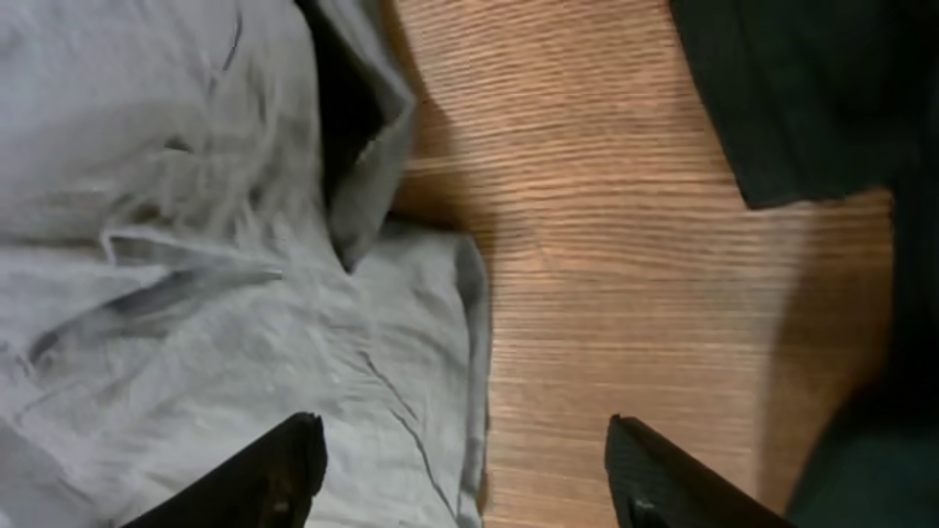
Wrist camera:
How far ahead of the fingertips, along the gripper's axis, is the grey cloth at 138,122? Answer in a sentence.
Only counting the approach direction, the grey cloth at 138,122 is forward of the fingertip plane by 12.8 cm.
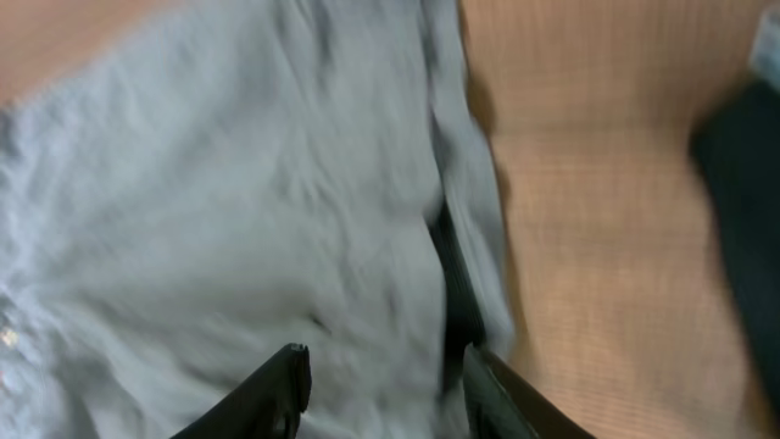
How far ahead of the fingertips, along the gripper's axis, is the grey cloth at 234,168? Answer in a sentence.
Only counting the approach direction, the grey cloth at 234,168 is forward of the fingertip plane by 17.7 cm.
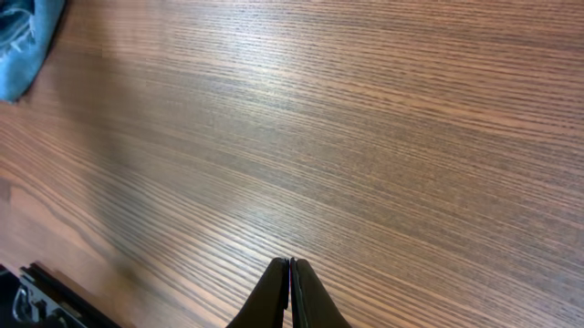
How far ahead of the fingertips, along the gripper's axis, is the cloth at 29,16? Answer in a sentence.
Only counting the approach direction, the cloth at 29,16 is forward of the fingertip plane by 31.2 cm.
